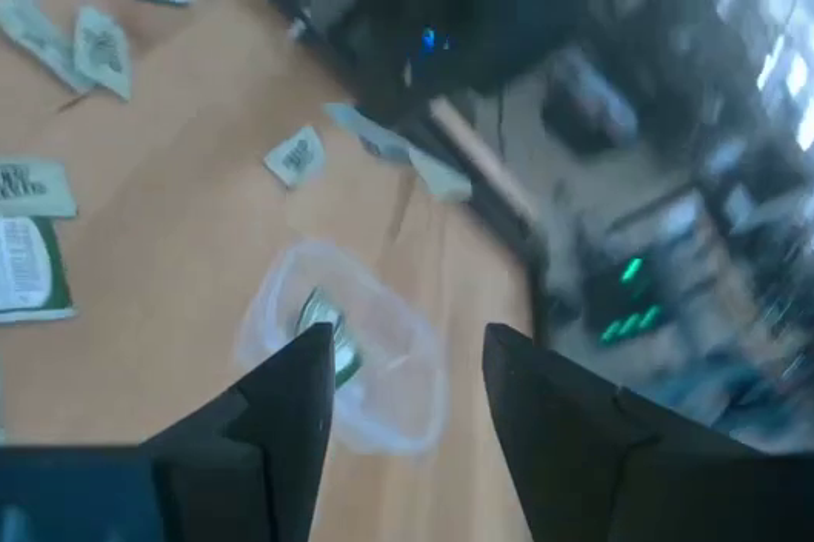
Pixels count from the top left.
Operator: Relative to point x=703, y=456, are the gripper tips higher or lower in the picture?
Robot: Higher.
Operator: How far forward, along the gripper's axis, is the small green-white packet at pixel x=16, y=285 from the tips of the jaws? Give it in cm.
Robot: Approximately 11.1cm.
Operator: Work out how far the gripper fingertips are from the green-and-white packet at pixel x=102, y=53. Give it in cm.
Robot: 31.2cm.
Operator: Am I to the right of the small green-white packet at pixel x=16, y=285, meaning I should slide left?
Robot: Yep.
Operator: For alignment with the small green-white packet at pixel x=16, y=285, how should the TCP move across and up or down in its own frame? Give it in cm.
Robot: Left: 16.6cm and down: 2.7cm.
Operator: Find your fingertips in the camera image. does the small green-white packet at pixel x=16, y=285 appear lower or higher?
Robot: Higher.
